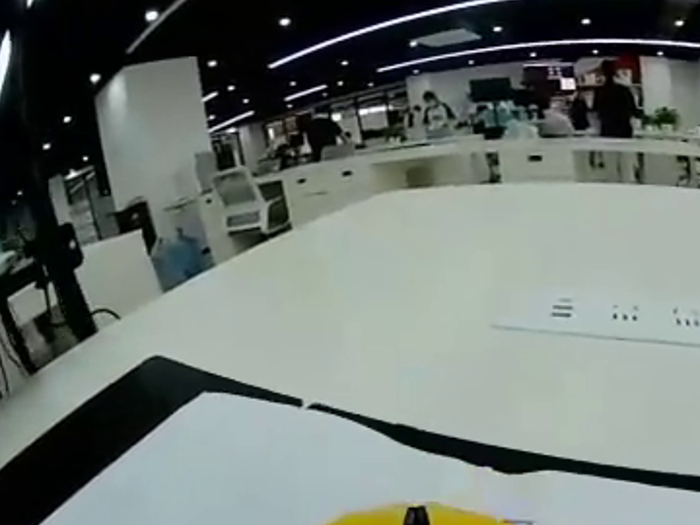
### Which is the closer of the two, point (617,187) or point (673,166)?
point (617,187)

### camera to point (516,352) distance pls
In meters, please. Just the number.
0.203

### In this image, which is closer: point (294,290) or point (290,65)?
point (294,290)

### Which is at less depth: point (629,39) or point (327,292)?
point (327,292)

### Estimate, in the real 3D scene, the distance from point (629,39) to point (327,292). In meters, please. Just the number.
6.706

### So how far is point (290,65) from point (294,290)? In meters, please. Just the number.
6.002

